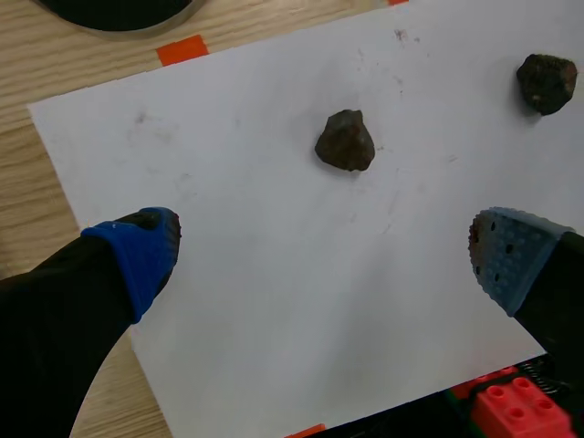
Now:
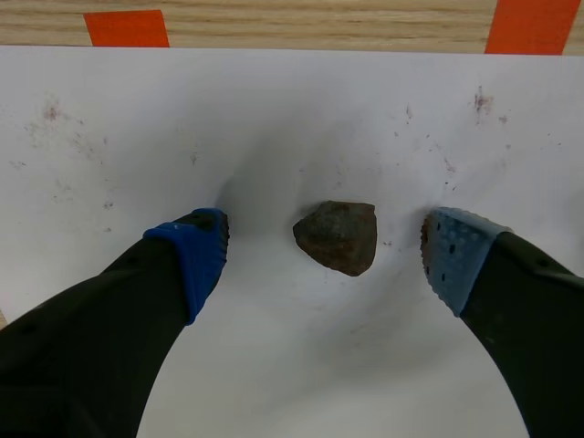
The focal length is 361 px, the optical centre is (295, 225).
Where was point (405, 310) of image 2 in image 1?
[412, 199]
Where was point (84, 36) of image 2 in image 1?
[157, 62]
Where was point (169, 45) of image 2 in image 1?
[208, 52]
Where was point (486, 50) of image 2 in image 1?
[390, 3]
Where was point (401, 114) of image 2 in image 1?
[356, 55]
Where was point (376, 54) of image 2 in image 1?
[329, 24]
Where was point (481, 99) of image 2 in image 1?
[399, 32]
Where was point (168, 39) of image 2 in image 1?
[207, 49]
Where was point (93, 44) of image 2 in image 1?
[163, 65]
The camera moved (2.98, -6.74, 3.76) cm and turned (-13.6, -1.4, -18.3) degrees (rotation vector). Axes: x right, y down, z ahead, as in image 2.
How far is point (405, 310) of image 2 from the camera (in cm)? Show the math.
Same point in image 1: (412, 199)
Lens distortion: small
With the camera's turn undone = (412, 199) rotated by (13.6, 1.4, 18.3) degrees = (442, 153)
Parallax in y = 153 - 310 = -157 px
Pixels from centre = 153 - 225 = -72 px
Depth = (focal length × move down - pixels from centre × move ahead) / parallax = (361 × (-6.74) - (-72) × 3.76) / (-157) = (-2433.14 - (-270.72)) / (-157) = -2162.42 / (-157) = 13.8 cm
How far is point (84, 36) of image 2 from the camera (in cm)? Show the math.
Same point in image 1: (157, 62)
Lens distortion: small
With the camera's turn undone = (157, 62) rotated by (13.6, 1.4, 18.3) degrees = (227, -95)
Parallax in x = 227 - 84 = 143 px
Pixels from centre = 227 - 295 = -68 px
Depth = (focal length × move right - pixels from centre × move ahead) / parallax = (361 × 2.98 - (-68) × 3.76) / 143 = (1075.78 - (-255.68)) / 143 = 1331.46 / 143 = 9.3 cm
